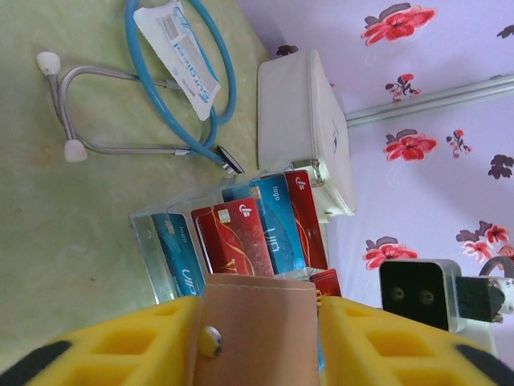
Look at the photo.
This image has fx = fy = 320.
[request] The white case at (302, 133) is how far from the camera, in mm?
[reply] about 431 mm
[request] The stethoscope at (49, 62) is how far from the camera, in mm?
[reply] about 184 mm
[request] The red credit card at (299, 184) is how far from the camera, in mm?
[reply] about 256 mm
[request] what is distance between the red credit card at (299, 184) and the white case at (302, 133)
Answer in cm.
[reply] about 19.2 cm
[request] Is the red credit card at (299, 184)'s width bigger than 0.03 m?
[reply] no
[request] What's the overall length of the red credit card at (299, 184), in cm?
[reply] about 8.6 cm
